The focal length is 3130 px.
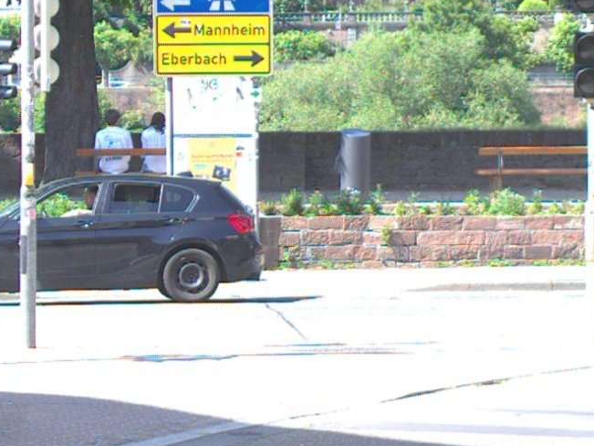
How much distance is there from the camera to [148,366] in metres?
23.2

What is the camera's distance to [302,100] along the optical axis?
39535 mm

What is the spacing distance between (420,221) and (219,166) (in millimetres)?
2646

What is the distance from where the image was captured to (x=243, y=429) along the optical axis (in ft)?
62.8

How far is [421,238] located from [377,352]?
14.9 m

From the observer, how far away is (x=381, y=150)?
4174cm

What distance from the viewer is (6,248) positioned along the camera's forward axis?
33561 millimetres

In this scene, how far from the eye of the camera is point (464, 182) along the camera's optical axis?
49379 millimetres

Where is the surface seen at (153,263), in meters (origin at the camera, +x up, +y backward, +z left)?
(-0.43, -33.73, 1.55)

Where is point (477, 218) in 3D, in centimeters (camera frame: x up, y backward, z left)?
(5, -3997, -230)

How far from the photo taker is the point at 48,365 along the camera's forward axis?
23502mm

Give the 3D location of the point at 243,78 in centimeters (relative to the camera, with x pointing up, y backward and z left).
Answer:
(183, -3985, 69)

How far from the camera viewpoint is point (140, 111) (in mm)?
42023

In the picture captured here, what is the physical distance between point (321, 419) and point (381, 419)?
0.43 metres

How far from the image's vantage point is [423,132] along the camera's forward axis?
4930 centimetres
